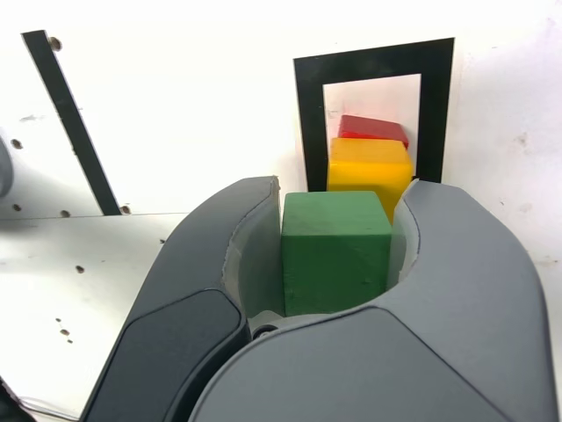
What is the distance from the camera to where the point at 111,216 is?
1.020 feet

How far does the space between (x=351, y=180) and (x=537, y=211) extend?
16.8 cm

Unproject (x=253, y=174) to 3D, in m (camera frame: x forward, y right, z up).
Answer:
(0.267, -0.019, 0.029)

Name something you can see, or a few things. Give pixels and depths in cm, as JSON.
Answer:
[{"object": "yellow cube", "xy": [370, 170], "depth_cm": 16.9}, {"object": "green cube", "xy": [336, 251], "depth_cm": 11.9}, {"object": "red cube", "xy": [375, 129], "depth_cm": 21.3}]

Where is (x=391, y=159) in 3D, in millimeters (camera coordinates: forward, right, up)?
(171, 56, 26)

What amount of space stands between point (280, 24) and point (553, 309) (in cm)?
31.1

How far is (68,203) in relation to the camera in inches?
12.26

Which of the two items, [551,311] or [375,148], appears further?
[551,311]

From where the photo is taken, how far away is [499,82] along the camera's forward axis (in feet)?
0.687

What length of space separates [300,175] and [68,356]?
1.309 ft

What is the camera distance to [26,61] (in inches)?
9.89

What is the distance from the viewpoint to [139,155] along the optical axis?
0.275 metres

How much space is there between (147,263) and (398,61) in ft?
0.904

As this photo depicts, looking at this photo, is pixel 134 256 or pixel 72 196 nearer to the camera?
pixel 72 196

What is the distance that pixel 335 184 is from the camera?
6.82 inches

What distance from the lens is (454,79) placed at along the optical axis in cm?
21.2

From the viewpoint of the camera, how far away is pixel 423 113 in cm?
22.5

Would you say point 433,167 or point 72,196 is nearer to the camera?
point 433,167
